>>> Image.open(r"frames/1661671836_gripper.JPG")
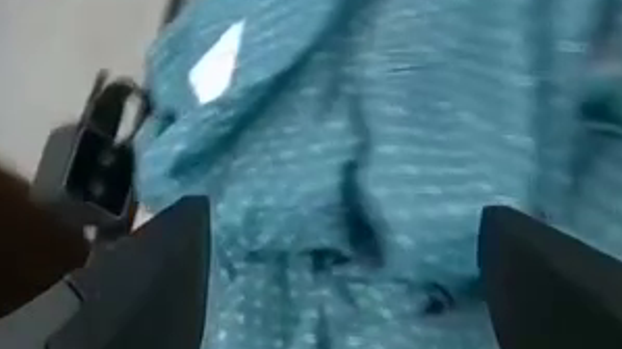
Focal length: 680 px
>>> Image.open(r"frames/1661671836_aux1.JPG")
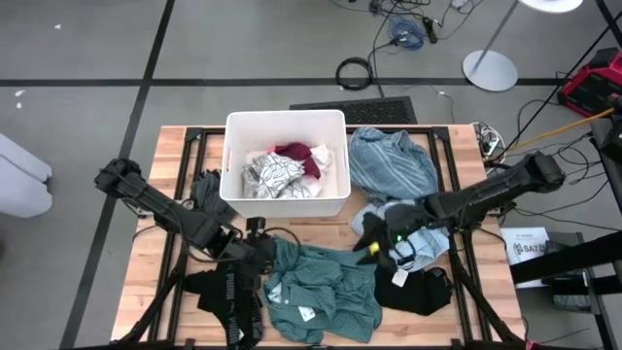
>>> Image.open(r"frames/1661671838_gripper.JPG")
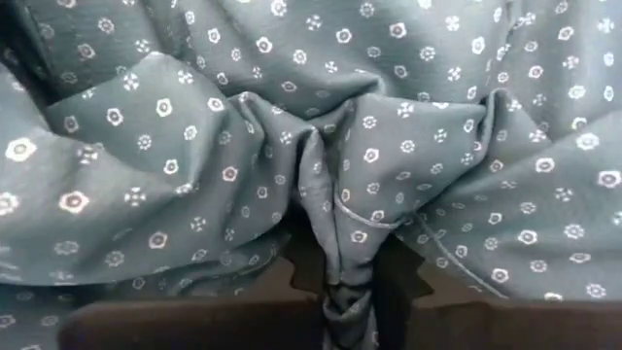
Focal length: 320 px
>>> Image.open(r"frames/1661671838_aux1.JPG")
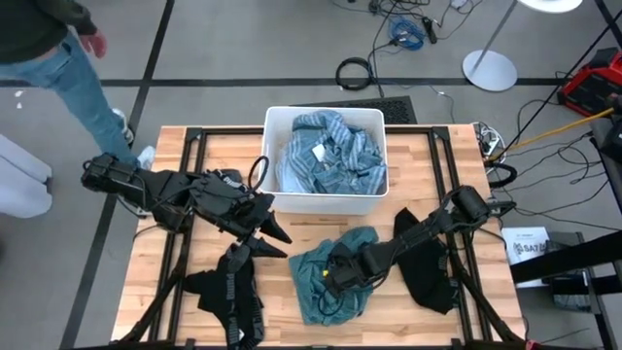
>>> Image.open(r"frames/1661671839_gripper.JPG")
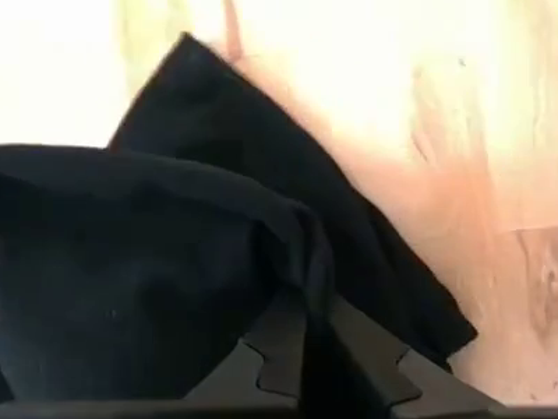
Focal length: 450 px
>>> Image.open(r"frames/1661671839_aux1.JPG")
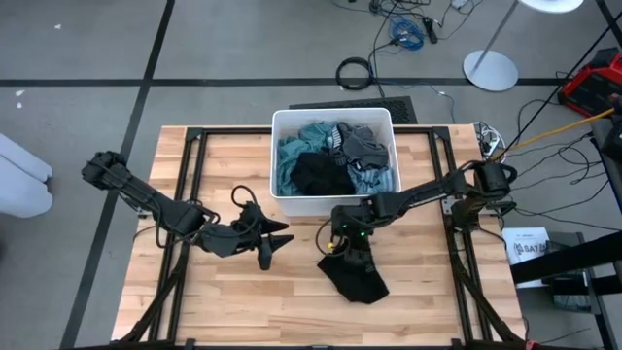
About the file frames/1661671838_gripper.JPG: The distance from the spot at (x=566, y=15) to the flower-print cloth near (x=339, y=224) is 8.9 cm.
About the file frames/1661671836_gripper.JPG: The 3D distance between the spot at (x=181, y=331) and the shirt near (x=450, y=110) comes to 14.8 cm.
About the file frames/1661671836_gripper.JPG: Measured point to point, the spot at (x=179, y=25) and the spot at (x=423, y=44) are 16.4 cm apart.
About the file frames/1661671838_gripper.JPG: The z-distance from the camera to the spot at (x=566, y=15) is 9.0 cm.
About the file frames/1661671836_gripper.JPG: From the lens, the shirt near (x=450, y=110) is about 21.6 cm away.
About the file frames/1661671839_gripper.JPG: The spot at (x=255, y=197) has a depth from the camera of 12.4 cm.
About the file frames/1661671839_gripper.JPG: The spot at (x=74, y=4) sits 18.0 cm from the camera.
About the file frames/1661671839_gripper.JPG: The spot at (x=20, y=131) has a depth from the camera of 19.0 cm.
